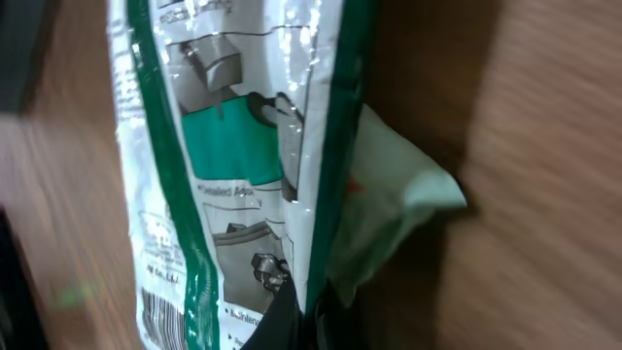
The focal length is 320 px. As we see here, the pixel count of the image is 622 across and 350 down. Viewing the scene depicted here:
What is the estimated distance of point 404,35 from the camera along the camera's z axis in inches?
4.05

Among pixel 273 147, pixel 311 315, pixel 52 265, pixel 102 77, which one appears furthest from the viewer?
pixel 52 265

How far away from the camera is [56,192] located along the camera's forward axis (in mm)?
271

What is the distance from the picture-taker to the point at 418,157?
0.095 m

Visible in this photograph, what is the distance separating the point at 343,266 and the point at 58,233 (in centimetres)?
28.4

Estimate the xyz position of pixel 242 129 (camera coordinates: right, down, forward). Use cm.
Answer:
(-2.0, -1.4, 9.9)

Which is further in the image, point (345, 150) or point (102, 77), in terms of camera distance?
point (102, 77)

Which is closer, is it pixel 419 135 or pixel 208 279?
pixel 419 135

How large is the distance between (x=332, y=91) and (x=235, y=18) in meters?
0.036

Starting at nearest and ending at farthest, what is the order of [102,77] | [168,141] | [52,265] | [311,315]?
[311,315] < [168,141] < [102,77] < [52,265]

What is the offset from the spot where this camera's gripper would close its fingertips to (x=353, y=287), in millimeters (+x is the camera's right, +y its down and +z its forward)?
(15, 3, 11)

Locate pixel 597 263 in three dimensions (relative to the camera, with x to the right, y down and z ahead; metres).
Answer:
(0.072, 0.022, 0.077)

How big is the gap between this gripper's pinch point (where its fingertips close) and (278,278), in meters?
0.015

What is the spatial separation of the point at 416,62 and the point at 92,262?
257mm

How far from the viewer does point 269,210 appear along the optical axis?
10.3cm

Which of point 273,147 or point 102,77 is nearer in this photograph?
point 273,147

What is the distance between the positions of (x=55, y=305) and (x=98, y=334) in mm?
82

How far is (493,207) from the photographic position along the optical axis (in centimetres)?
9.0

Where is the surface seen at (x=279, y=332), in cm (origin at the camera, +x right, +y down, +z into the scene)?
(-0.6, 3.1, 6.1)

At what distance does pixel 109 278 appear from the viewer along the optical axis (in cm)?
21.9

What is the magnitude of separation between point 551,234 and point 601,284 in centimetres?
1.5

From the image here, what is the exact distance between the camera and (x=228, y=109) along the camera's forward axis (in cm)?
9.9

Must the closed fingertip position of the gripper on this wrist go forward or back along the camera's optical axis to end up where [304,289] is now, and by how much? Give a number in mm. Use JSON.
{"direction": "back", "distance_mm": 18}

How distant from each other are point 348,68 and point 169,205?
0.301ft

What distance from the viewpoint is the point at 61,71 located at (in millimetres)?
261

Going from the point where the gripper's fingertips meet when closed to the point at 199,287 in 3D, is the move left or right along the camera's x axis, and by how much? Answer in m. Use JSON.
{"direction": "left", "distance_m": 0.044}

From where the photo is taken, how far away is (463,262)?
3.70 inches
